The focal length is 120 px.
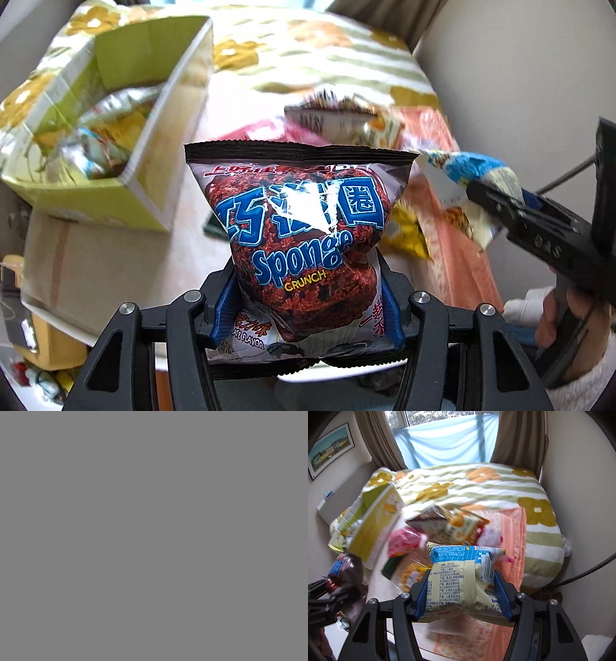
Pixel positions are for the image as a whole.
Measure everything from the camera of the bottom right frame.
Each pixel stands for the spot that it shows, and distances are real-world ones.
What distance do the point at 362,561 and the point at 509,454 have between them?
4.564ft

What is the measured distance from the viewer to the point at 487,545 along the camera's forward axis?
23.4 cm

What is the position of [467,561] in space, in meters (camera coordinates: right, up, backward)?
(0.004, -0.016, -0.093)

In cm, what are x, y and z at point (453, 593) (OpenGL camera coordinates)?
(-0.6, -3.6, -7.7)

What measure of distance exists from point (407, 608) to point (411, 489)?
104.4 centimetres

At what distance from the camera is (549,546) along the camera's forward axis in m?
0.426

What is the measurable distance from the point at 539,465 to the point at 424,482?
3.730 feet

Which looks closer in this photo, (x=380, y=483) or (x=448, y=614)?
(x=448, y=614)

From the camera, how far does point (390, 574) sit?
0.895ft

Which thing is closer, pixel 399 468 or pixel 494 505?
pixel 494 505

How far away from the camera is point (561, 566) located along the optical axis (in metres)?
0.399

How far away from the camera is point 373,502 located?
1.347 feet

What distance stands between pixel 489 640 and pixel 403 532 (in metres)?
0.309

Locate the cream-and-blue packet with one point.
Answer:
[462, 574]

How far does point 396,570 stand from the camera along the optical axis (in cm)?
28.1

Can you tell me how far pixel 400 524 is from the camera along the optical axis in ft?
1.240

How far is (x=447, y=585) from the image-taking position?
0.081 meters

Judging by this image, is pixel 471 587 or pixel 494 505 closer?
pixel 471 587
